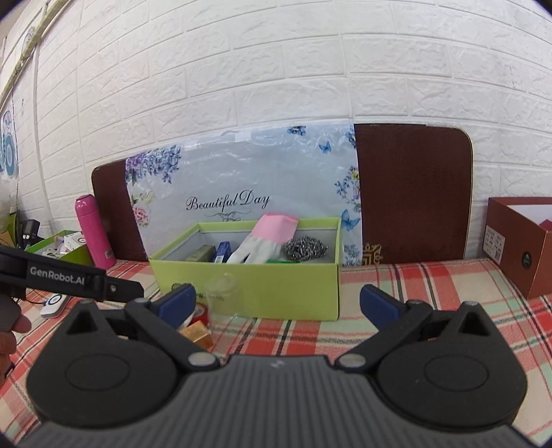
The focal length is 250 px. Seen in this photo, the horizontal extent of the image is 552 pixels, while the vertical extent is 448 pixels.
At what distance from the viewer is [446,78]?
1.052ft

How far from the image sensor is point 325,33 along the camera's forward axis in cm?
34.8

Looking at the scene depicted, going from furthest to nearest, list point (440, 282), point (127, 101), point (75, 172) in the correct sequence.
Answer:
1. point (75, 172)
2. point (127, 101)
3. point (440, 282)

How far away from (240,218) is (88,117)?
52.5 cm

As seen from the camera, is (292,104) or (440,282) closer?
(440,282)

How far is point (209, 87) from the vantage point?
427 millimetres

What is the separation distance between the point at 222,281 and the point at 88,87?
0.651 m

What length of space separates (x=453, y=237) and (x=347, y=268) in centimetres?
20.8

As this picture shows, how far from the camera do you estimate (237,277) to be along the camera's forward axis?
1.053 feet

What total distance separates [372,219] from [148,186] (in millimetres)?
451

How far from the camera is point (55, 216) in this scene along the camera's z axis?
688 millimetres

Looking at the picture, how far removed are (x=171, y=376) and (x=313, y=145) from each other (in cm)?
39.6

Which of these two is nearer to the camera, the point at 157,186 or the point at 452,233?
the point at 452,233

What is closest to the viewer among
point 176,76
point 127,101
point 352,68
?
point 352,68

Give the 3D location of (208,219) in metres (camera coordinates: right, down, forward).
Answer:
(-0.132, -0.007, 0.490)

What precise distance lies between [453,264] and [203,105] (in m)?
0.545

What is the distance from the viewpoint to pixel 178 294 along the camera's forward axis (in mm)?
110

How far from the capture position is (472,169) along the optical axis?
34.1 centimetres

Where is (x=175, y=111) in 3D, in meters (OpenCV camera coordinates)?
(-0.204, -0.226, 0.457)

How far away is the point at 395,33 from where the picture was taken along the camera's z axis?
1.038 feet

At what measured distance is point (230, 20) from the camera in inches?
14.54

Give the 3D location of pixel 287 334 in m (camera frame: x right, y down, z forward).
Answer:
(0.015, 0.142, 0.307)
